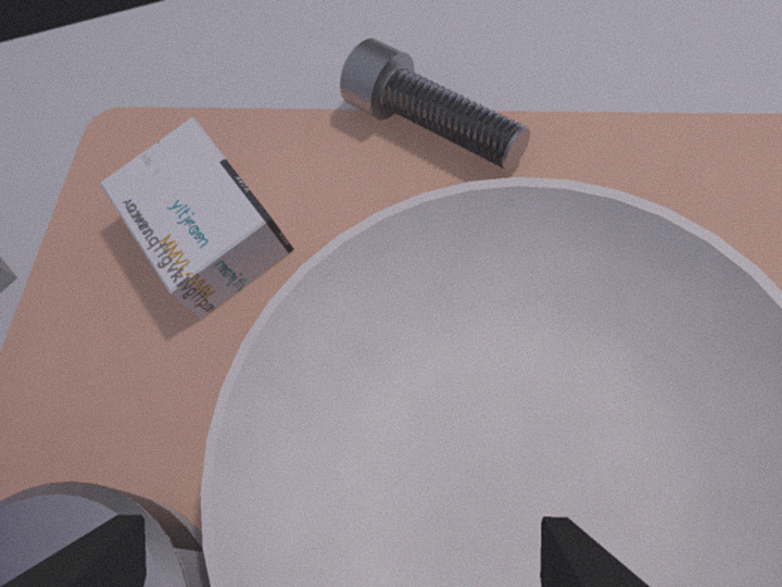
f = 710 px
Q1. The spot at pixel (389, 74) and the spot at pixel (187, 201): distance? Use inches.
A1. 3.2

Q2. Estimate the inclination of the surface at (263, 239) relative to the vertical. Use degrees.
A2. 0

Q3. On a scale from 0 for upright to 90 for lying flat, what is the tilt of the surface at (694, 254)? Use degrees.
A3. 31

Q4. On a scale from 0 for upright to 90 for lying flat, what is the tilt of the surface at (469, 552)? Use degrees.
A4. 90

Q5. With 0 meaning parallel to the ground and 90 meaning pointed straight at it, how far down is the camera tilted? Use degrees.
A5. 64

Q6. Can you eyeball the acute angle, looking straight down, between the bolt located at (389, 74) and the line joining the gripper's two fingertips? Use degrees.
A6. 37

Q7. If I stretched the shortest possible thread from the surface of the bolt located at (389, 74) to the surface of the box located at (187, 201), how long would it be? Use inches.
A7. 1.8

